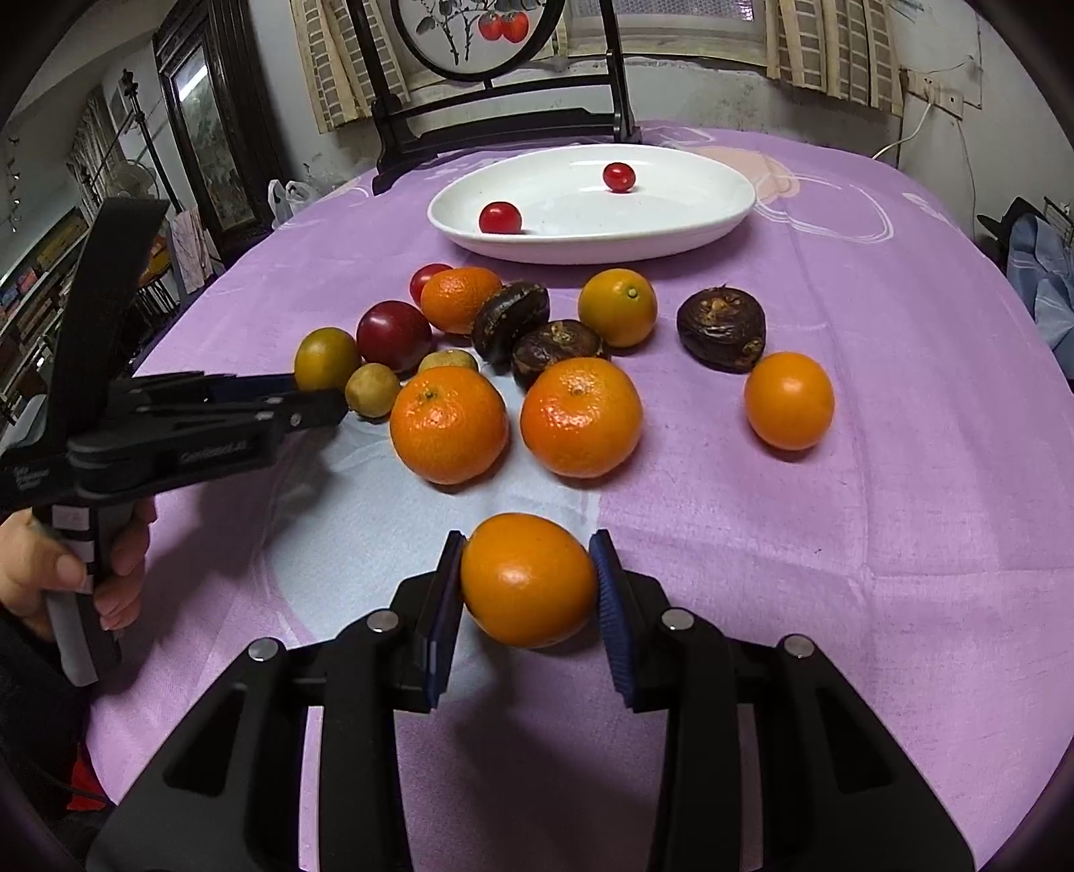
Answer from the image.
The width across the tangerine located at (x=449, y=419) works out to 0.044 m.
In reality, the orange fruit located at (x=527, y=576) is 0.034 m wide.
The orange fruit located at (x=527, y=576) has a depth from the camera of 0.094 m.
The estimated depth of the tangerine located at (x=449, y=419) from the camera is 0.142 m.
